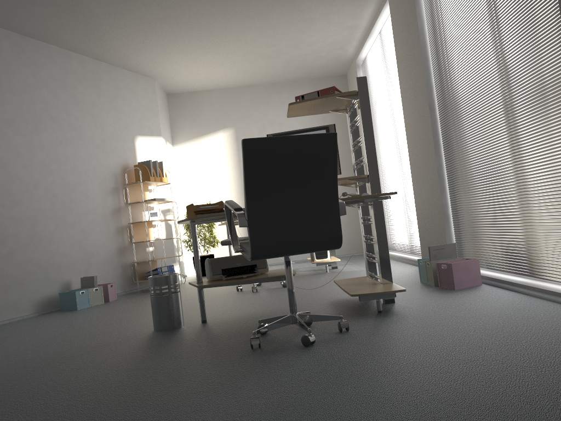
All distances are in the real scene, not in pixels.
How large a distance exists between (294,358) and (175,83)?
6123 millimetres

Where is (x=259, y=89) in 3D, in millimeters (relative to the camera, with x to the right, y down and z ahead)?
(-340, -1998, 8037)

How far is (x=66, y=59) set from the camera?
574 cm

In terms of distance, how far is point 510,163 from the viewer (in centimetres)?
323

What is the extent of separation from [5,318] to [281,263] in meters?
4.20

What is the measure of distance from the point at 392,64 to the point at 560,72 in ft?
10.5

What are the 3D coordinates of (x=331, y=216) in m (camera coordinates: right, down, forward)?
(0.26, 0.03, 2.50)

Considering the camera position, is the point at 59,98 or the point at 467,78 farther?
the point at 59,98

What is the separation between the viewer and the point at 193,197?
7949 mm

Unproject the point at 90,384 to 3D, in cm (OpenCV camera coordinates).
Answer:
(-86, 79, 220)

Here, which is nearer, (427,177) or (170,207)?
(427,177)

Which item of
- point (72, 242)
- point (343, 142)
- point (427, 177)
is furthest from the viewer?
point (343, 142)

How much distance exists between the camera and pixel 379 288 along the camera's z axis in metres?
3.10

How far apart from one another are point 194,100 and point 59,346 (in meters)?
5.54

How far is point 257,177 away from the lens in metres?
2.37

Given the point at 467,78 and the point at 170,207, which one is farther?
the point at 170,207

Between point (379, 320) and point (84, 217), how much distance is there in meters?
4.11

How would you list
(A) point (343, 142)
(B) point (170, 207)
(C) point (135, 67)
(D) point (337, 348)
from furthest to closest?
(A) point (343, 142) > (B) point (170, 207) > (C) point (135, 67) > (D) point (337, 348)

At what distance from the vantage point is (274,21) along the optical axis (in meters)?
5.66

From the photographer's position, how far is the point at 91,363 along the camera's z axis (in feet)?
8.56

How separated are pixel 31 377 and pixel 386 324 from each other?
1.87 meters

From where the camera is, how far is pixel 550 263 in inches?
114

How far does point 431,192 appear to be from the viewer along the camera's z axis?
464 cm
